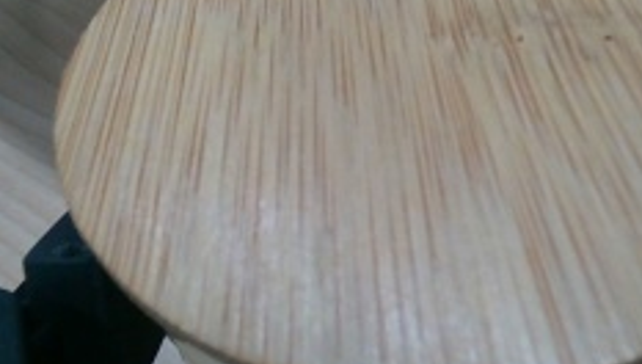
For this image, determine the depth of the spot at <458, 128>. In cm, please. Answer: 6.8 cm
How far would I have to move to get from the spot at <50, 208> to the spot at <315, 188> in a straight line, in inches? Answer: 4.8 in
